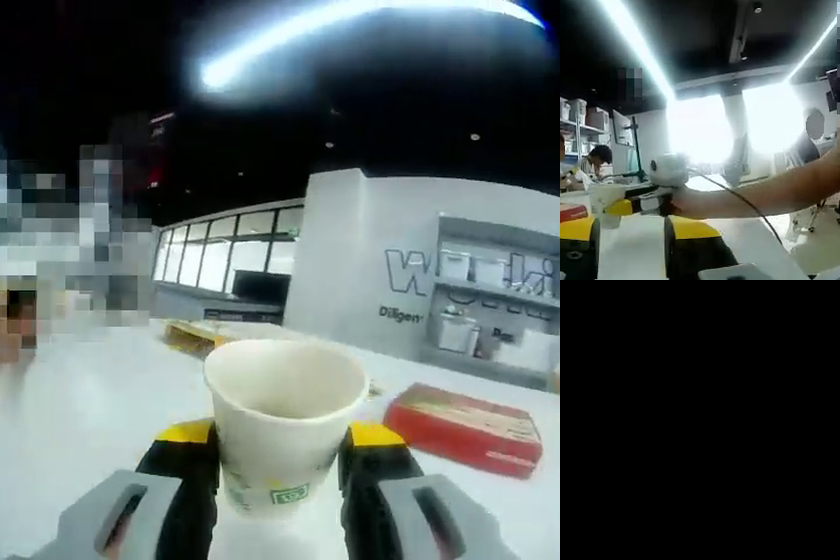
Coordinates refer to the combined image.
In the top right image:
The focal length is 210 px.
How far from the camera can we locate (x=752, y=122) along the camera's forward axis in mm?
4991

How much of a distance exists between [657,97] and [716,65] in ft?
5.584

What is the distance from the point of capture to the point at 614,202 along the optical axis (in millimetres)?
351

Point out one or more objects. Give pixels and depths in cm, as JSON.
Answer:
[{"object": "cup", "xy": [603, 202], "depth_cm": 34.3}]

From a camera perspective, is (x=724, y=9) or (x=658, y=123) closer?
(x=724, y=9)

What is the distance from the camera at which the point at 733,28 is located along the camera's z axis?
3213 mm

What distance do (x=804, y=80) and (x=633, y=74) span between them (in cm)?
436.7

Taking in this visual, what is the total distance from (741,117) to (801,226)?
3.408 m

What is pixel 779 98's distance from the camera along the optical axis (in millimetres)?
5083

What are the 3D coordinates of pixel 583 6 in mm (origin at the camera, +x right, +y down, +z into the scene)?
(-1311, -1630, 1898)

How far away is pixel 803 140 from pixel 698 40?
2522mm

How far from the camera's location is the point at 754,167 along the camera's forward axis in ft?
15.812

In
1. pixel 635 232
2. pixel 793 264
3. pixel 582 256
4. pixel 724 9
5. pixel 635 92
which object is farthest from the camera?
pixel 635 92

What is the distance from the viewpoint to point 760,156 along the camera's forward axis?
484.3cm

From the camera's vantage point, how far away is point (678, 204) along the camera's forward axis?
419 mm

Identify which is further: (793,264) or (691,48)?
(691,48)

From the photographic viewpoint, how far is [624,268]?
277 millimetres

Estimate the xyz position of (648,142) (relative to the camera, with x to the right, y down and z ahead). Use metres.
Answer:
(-1.229, 0.077, 5.002)
